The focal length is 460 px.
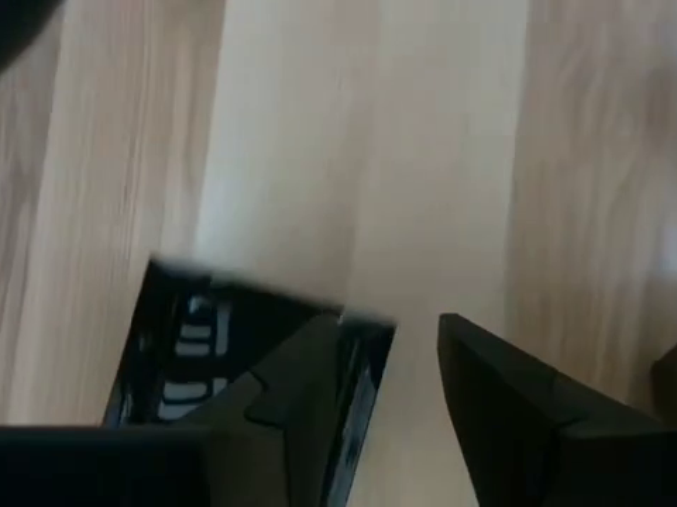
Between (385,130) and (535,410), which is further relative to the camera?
(385,130)

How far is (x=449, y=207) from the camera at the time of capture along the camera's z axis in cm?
13.2

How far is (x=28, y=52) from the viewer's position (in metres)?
0.13

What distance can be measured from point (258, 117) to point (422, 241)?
5.8 cm

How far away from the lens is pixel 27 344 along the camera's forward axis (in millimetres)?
124

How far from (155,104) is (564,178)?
12.0 centimetres

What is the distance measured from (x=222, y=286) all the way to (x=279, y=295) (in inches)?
0.63

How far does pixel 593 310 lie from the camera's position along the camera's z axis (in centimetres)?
13.3

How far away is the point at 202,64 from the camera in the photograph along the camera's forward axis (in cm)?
12.9

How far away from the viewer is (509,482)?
0.07m

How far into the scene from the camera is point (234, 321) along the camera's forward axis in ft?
0.41

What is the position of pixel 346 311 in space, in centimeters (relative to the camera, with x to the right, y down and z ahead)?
(0.2, 1.7, 12.9)

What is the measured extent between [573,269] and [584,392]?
7.6cm

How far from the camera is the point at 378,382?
12.9cm

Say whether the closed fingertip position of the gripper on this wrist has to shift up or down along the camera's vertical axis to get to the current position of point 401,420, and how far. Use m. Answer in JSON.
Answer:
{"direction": "down", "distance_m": 0.028}

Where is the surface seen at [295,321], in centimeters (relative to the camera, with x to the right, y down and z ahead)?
(-1.2, 1.9, 12.7)

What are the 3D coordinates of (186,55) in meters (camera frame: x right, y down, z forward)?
(-0.042, -0.056, 0.129)

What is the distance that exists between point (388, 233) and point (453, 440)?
0.06 m

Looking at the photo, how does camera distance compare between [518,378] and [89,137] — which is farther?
[89,137]

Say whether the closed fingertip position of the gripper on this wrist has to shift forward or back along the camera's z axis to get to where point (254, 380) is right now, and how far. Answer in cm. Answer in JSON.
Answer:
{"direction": "back", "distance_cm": 3.8}

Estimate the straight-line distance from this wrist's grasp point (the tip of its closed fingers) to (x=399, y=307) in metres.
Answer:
0.02

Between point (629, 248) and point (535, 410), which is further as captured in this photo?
point (629, 248)

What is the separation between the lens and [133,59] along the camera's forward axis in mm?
128

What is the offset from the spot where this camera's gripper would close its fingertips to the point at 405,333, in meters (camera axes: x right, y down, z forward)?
(0.007, 0.003, 0.021)

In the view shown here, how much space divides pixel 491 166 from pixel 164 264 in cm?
9.7
